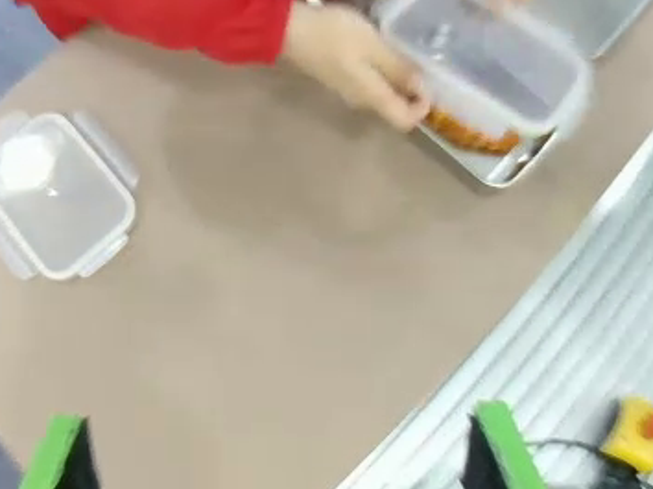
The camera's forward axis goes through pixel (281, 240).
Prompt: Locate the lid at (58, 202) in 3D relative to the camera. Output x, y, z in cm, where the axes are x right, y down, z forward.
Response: (-25.2, -4.4, 72.6)

